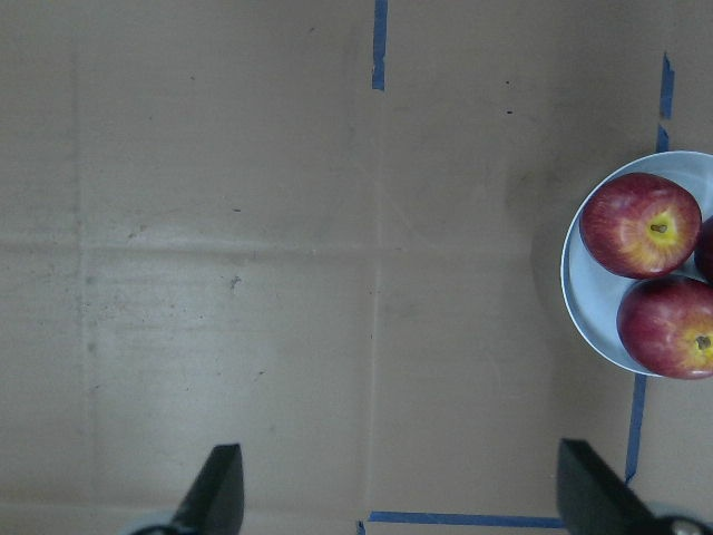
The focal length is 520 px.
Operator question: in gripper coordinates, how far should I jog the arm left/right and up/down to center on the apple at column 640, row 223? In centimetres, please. Go 18 centimetres to the right and 7 centimetres up.
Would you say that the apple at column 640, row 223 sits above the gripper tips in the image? Yes.
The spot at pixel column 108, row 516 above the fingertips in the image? No.
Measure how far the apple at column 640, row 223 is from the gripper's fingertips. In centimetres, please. 28 centimetres, roughly.
